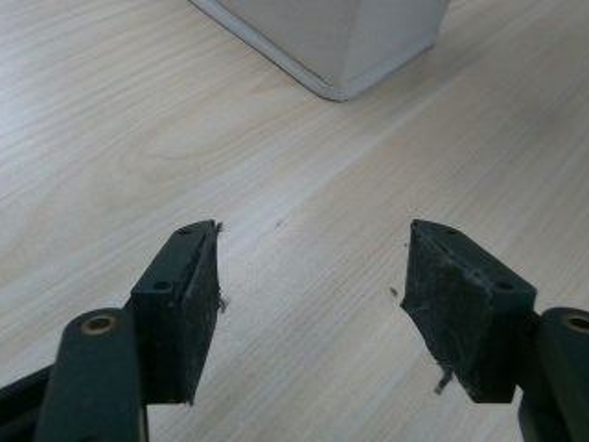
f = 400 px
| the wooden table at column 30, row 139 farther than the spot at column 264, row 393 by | 0.042 m |
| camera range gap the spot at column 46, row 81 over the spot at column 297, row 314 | 0.045 m |
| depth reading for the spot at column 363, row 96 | 0.229 m |
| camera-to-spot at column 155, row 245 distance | 0.166 m |
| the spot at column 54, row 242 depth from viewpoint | 0.161 m |
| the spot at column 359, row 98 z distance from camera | 0.227 m |
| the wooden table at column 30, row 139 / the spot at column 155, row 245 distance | 0.085 m |
